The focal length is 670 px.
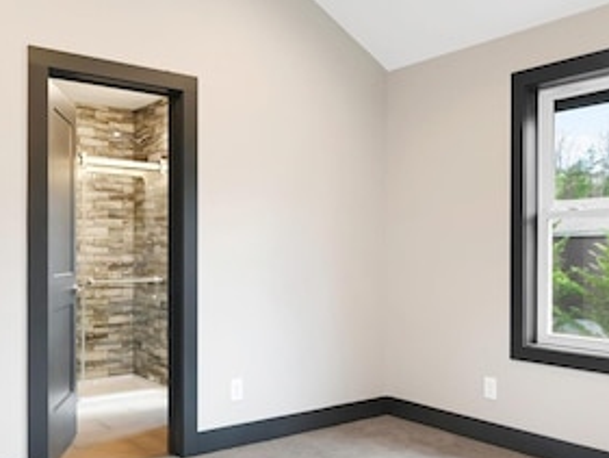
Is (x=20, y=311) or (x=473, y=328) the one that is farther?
(x=473, y=328)

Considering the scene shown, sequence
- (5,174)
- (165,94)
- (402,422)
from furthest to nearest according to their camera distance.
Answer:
1. (402,422)
2. (165,94)
3. (5,174)

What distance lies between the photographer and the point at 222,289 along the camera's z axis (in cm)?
402

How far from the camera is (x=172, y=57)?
3827 millimetres

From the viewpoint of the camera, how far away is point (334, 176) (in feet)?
14.9

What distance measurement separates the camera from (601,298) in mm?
3749

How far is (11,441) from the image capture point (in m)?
3.25

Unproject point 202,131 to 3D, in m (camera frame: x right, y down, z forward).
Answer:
(-0.60, -0.57, 3.95)

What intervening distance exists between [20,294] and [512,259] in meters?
2.70

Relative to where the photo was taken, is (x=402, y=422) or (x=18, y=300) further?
(x=402, y=422)

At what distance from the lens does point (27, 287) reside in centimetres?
330

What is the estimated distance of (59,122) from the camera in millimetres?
3915

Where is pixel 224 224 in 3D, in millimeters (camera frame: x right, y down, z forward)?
(-482, -27, 4029)

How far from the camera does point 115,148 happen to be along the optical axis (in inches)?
257

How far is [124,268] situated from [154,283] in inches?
17.2

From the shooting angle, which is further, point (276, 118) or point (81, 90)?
point (81, 90)

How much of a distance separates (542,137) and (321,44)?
1549 mm

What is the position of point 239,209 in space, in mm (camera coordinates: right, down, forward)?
(-398, -120, 4095)

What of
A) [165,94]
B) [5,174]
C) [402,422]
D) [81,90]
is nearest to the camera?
[5,174]

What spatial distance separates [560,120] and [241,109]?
189 cm

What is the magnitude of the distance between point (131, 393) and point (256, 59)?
3.05 meters

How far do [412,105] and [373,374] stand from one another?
1897 mm

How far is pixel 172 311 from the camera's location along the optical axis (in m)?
3.92
